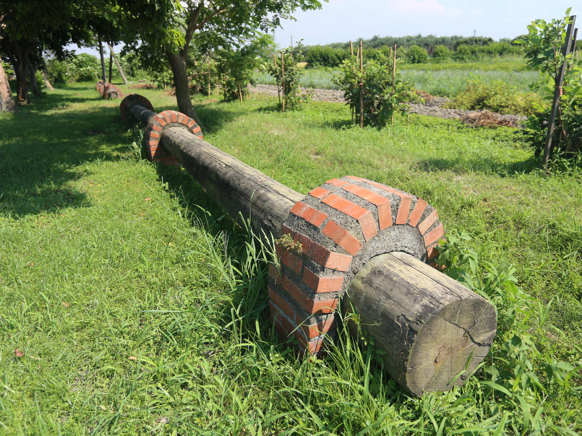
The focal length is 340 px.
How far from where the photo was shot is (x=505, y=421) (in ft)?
4.34

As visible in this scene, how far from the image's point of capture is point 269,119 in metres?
8.62

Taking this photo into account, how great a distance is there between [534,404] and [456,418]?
1.33ft

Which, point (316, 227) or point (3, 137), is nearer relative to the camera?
point (316, 227)

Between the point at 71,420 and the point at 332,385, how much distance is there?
3.92ft

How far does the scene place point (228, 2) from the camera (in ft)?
24.3

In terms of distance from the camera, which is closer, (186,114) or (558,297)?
(558,297)

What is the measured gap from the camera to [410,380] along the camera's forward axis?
4.75 feet

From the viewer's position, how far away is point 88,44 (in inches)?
645

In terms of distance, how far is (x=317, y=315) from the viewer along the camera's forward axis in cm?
167

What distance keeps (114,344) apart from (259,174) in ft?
5.27

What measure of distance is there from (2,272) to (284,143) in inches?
171

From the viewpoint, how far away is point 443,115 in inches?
362

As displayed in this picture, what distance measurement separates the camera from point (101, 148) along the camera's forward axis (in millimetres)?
6603

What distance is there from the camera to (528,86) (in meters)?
4.36

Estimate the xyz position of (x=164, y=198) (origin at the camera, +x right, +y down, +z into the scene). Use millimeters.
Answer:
(-1496, -232, 4089)

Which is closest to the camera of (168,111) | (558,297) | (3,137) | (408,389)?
(408,389)

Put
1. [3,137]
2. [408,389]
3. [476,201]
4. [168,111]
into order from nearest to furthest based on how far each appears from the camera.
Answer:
[408,389] < [476,201] < [168,111] < [3,137]

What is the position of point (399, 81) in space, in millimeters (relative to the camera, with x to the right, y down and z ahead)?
(2491, -3135, 7776)

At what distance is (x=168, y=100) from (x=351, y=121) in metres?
8.91

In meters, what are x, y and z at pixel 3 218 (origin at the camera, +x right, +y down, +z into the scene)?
(-2.99, 0.00, 3.64)

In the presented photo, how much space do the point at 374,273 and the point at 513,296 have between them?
93cm

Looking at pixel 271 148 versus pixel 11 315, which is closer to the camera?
pixel 11 315
